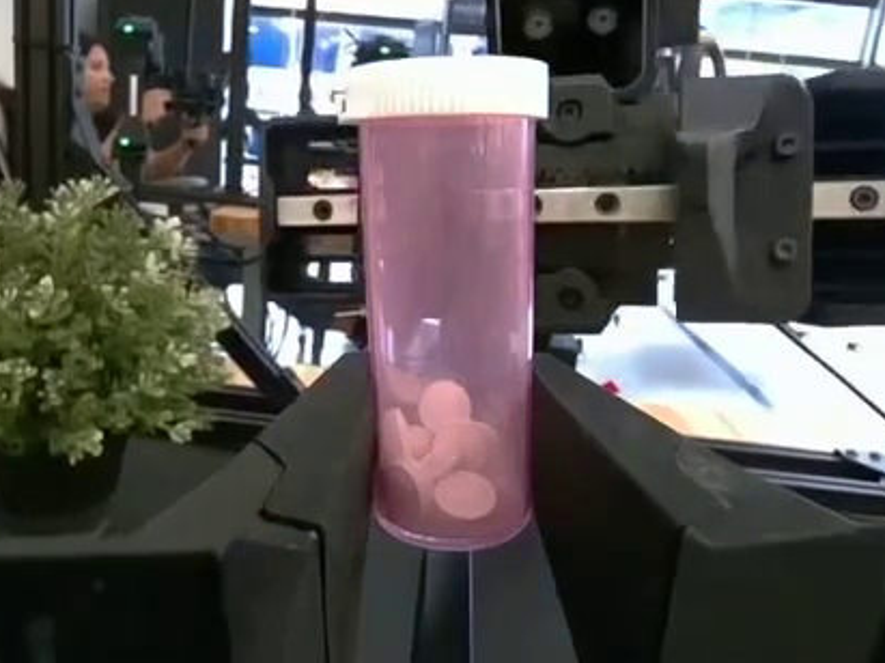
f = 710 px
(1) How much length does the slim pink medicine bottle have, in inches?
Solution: 2.4
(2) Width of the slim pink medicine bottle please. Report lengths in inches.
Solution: 0.8
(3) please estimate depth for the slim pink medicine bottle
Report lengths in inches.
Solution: 3.5
